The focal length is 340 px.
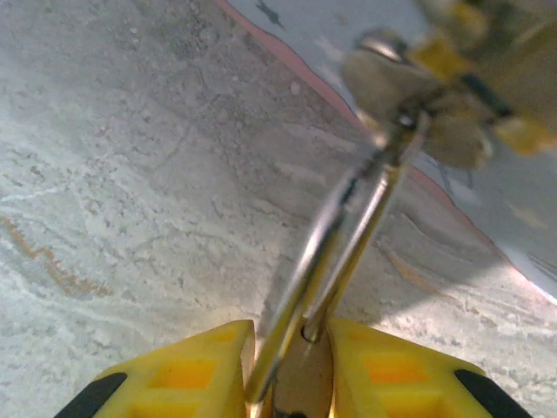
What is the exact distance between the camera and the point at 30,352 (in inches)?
3.75

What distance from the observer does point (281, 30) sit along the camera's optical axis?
8.2 centimetres

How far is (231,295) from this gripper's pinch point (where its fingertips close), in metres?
0.019

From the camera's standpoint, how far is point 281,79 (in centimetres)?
8.4

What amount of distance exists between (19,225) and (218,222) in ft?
0.172

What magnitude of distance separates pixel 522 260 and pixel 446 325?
2.7 cm

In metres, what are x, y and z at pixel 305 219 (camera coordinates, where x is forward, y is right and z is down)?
(0.090, 0.006, 0.002)

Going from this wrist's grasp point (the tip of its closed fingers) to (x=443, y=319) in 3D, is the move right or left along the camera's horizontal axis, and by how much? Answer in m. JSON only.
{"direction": "right", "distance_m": 0.044}

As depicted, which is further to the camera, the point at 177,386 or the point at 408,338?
the point at 408,338

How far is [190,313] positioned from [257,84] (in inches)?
2.50

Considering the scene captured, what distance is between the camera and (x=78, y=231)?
0.294ft

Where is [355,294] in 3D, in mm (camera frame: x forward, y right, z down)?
(94, 20, 23)

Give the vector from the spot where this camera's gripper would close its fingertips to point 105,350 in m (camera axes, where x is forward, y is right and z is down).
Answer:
(0.003, -0.051, 0.005)

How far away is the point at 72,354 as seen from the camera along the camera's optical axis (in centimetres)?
9.6

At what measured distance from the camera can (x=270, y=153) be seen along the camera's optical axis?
0.087m

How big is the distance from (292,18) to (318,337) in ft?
0.263

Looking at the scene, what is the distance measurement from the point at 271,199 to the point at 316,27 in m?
0.044

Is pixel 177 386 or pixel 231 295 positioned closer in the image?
pixel 177 386

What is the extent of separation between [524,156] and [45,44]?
12.4cm

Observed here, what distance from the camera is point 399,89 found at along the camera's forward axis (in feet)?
0.263

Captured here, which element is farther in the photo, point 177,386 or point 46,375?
point 46,375

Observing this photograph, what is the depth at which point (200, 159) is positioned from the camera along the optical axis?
0.286 ft

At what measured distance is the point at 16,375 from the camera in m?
0.096

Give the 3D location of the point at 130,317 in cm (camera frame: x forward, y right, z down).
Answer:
(9.4, -4.2, 3.0)
